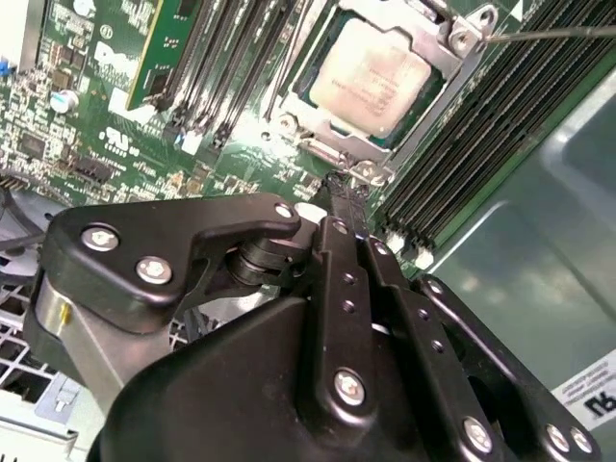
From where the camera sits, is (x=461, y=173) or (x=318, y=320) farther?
(x=461, y=173)

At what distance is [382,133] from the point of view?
18.1 cm

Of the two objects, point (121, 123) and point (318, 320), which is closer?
point (318, 320)

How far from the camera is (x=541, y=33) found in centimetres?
13.0

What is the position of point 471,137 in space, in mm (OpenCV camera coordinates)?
(80, -45, 184)

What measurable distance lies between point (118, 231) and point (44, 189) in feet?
0.573

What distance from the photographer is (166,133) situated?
0.172m

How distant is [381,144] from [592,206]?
91mm

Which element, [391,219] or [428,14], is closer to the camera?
[428,14]

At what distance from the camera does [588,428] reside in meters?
0.118

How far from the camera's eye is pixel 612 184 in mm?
149

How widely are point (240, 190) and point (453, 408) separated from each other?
16.2cm

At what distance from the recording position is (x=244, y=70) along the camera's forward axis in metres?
0.171

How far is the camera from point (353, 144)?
0.608 feet

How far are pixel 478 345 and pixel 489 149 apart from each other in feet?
0.390

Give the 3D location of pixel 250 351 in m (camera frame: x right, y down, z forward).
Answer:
(-0.010, 0.022, 0.070)

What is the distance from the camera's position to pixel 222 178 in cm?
20.4
